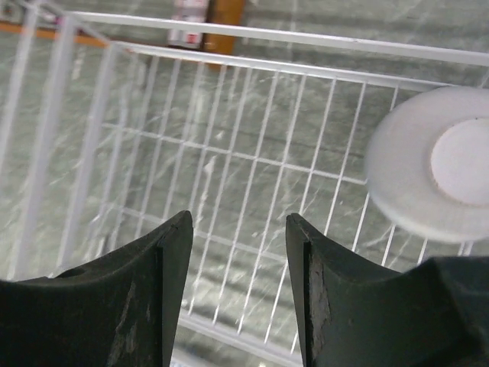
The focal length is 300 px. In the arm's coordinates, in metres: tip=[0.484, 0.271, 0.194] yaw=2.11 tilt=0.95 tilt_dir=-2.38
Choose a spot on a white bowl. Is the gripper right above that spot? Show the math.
White bowl: pixel (426, 160)
Spot straight below the gripper: (297, 202)
Gap right in the picture ≈ 0.098 m
Gap up in the picture ≈ 0.032 m
Picture right, in the arm's axes = (cos(yaw), sin(yaw)) = (cos(2.11), sin(2.11)) = (-0.513, 0.858)
Picture up, in the arm's axes = (-sin(yaw), cos(yaw)) = (-0.858, -0.513)
Move = gap right × picture right + gap up × picture up = 0.098 × (-0.513, 0.858) + 0.032 × (-0.858, -0.513) = (-0.078, 0.068) m
New position = tip + move = (0.484, 0.271) + (-0.078, 0.068) = (0.406, 0.339) m
Distance to move = √((-0.078)² + 0.068²) = 0.103 m
Lined up (within 0.02 m)? 0.103 ≥ 0.02, so no
